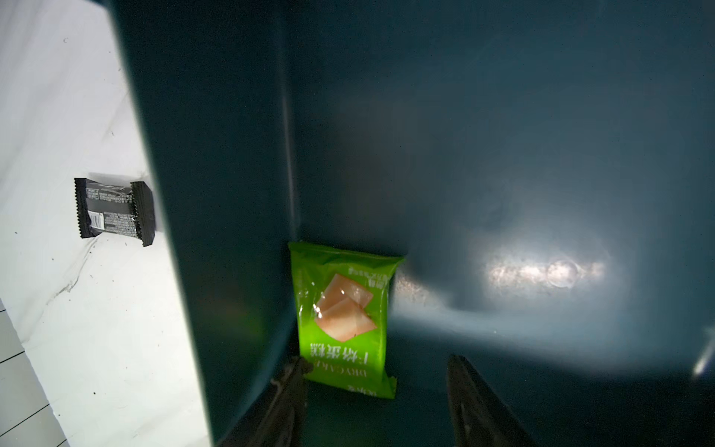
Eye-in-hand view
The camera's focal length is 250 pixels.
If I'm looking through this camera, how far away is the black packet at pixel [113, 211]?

about 219 mm

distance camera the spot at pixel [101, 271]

about 266 mm

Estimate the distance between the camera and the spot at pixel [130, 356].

about 287 mm

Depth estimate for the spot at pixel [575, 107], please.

about 88 mm

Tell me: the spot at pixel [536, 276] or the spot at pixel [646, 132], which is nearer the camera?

the spot at pixel [646, 132]

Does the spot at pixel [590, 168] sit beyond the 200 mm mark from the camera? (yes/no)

no

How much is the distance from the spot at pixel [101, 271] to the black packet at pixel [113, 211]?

about 95 mm

